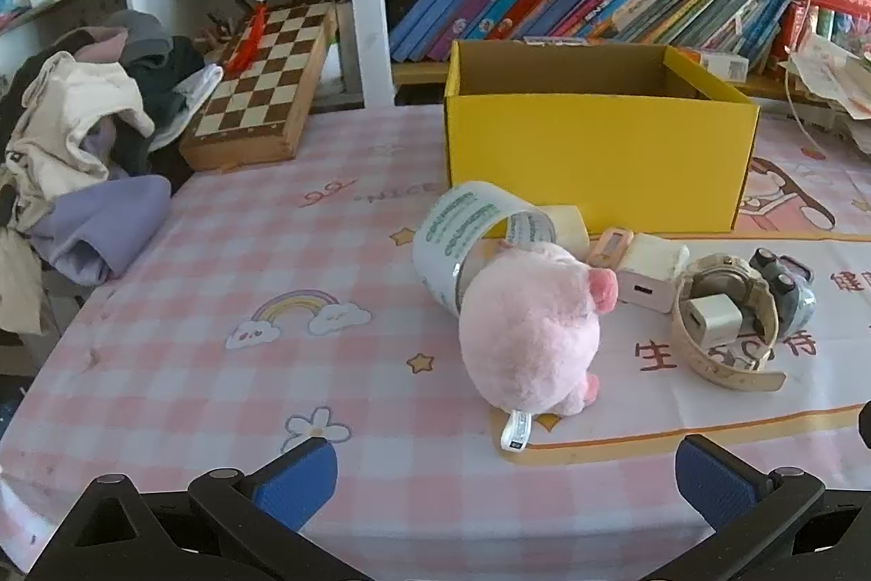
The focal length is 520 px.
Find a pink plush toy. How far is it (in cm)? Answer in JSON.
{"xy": [531, 310], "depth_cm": 23.2}
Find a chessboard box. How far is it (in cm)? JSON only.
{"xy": [252, 121], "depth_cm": 50.7}
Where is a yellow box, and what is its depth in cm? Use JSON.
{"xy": [628, 133], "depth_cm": 35.0}
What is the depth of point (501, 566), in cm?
21.6
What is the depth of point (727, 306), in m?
0.304
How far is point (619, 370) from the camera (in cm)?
30.0
